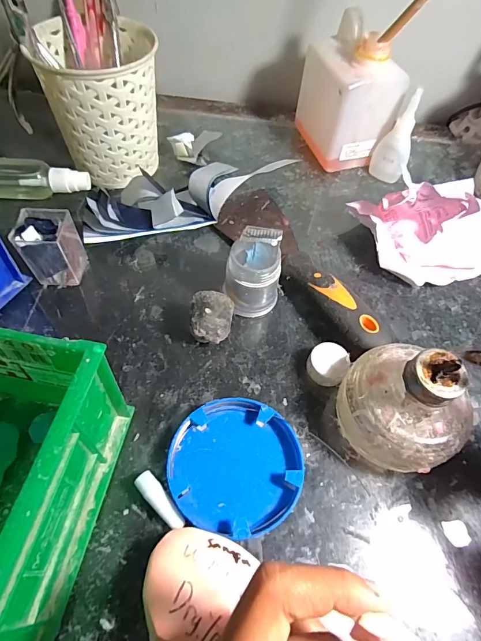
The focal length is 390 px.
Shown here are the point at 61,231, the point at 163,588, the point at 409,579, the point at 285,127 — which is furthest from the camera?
the point at 285,127

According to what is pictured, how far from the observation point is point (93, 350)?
0.600 ft

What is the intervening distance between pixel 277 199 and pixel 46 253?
21.9 cm

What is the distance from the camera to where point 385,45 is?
0.331 m

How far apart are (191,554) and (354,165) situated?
38.5 cm

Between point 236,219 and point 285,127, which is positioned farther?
point 285,127

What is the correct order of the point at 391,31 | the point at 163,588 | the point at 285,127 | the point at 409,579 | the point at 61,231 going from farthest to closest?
the point at 285,127 > the point at 391,31 > the point at 61,231 > the point at 409,579 > the point at 163,588

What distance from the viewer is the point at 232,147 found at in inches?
16.87

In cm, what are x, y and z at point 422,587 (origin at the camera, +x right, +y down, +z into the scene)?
(10.3, 15.1, 21.8)

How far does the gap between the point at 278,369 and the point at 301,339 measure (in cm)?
3.3

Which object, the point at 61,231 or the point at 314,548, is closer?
the point at 314,548

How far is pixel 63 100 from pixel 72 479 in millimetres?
282

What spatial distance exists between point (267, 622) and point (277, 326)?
0.210m

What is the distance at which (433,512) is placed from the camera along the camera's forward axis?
0.784 ft

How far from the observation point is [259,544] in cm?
22.4

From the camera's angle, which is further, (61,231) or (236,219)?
(236,219)

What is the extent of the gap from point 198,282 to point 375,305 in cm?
14.9

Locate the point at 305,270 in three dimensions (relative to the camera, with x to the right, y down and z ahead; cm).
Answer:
(5.3, -4.0, 31.0)

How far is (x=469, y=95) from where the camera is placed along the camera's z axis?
1.519 ft

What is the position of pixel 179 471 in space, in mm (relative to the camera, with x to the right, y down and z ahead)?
(-37, 93, 236)

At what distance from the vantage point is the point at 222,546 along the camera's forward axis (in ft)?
0.653

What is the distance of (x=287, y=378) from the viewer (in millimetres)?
281

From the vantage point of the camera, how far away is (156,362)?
0.280 metres
